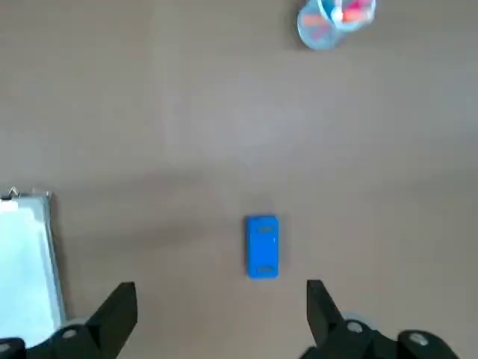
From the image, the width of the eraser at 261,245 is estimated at 6cm.
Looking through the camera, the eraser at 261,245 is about 50cm away.
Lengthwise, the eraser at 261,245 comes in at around 11cm.
